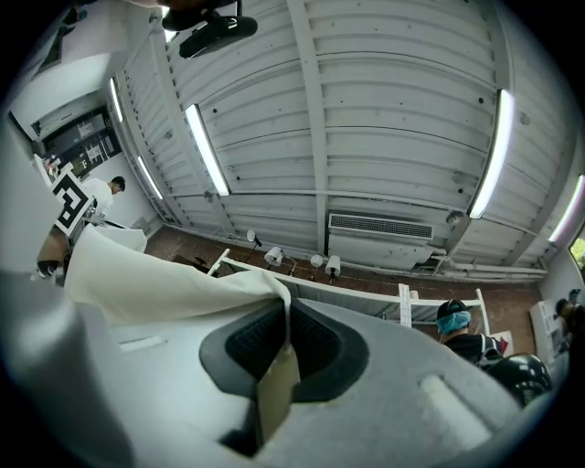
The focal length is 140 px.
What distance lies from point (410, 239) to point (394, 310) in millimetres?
827

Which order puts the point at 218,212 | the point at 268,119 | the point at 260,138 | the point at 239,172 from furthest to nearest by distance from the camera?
the point at 218,212 → the point at 239,172 → the point at 260,138 → the point at 268,119

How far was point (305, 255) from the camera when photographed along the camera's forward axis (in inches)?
80.61

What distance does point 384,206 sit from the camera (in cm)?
145.5

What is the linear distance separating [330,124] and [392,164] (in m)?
0.728

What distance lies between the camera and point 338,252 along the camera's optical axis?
5.931 ft

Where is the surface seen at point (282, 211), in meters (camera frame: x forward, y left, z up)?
(2.109, 0.105, 0.304)

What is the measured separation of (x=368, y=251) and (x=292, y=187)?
1.281 meters

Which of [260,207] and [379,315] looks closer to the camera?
[379,315]

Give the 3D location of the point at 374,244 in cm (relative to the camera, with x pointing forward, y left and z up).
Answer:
(148.5, -100.5, -15.7)

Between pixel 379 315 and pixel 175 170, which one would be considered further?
pixel 175 170

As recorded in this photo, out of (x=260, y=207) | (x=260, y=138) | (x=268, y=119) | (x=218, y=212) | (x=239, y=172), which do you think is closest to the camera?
(x=268, y=119)

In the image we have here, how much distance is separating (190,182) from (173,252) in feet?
5.848

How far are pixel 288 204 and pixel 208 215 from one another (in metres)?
2.116

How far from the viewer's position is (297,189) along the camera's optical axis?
172.4 centimetres

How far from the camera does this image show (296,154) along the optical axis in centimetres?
143.2

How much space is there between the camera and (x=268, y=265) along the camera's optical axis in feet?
7.219

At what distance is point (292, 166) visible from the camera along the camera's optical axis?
1.544m

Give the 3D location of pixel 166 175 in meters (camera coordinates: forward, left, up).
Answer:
(2.510, 2.935, 1.346)

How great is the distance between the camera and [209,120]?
1.395 metres

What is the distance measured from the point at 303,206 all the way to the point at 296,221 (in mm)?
325

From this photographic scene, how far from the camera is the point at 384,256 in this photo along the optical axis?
5.044 feet

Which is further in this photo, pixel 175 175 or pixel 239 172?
pixel 175 175
